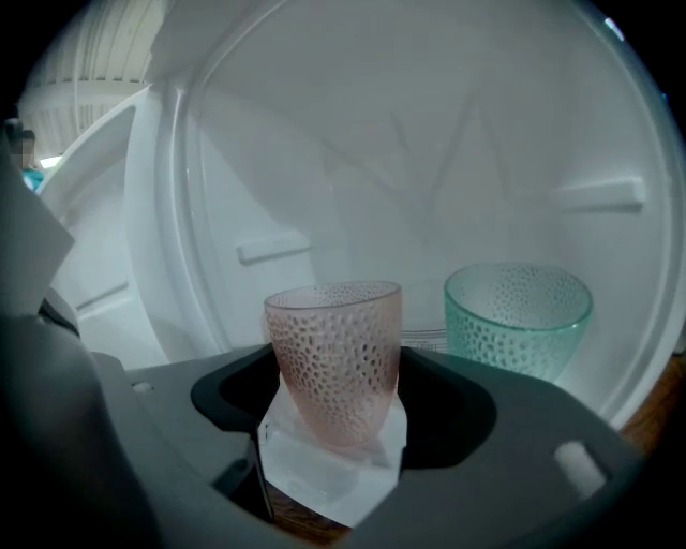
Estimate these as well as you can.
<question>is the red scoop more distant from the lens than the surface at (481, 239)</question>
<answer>I can't answer that: there isn't a red scoop in the photo.</answer>
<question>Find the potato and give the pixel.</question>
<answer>I don't see the potato anywhere in the frame.</answer>
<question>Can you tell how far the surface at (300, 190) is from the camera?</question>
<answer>The camera is 158 mm from the surface at (300, 190).</answer>
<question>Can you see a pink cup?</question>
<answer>Yep.</answer>
